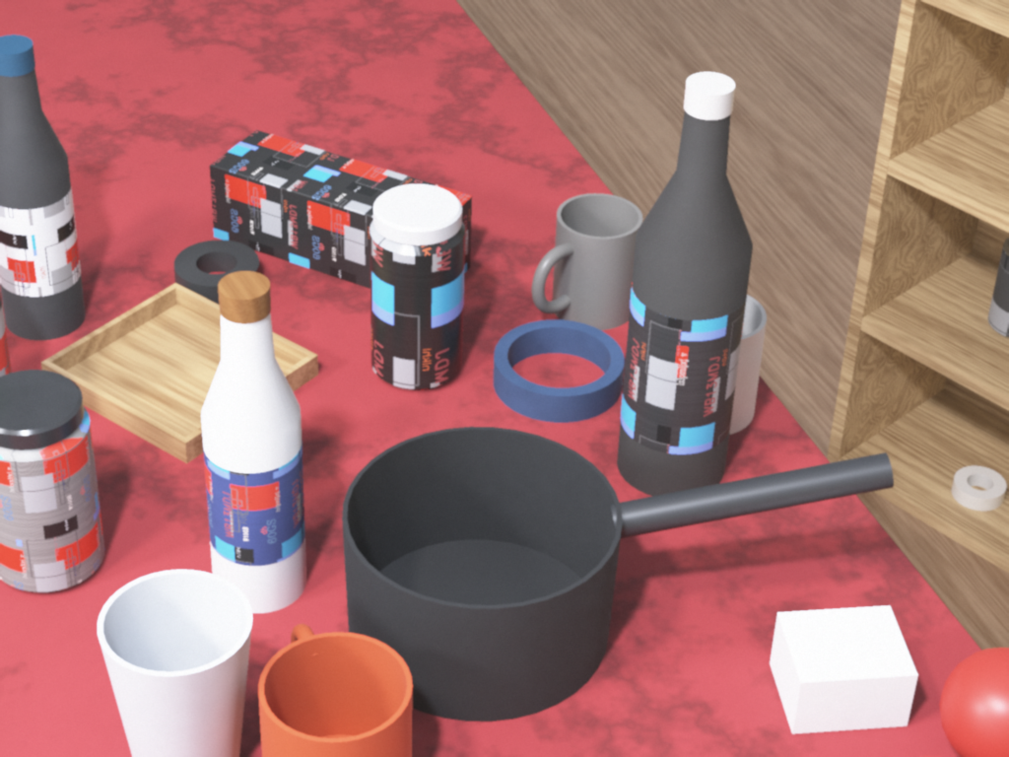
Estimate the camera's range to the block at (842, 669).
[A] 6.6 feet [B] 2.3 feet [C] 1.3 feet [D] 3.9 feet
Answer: [D] 3.9 feet
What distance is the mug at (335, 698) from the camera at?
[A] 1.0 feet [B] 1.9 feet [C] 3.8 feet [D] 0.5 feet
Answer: [C] 3.8 feet
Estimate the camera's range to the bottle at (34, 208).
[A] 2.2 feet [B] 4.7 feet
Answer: [B] 4.7 feet
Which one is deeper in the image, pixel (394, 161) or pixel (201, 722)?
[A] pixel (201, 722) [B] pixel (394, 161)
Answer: [B] pixel (394, 161)
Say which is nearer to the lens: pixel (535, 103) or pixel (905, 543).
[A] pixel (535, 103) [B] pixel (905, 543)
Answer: [A] pixel (535, 103)
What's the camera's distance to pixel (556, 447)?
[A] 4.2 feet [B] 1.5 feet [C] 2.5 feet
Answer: [A] 4.2 feet
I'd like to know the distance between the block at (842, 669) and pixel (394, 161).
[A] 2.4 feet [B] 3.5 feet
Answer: [A] 2.4 feet
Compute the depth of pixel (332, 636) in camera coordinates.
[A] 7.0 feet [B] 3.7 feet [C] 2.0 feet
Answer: [B] 3.7 feet
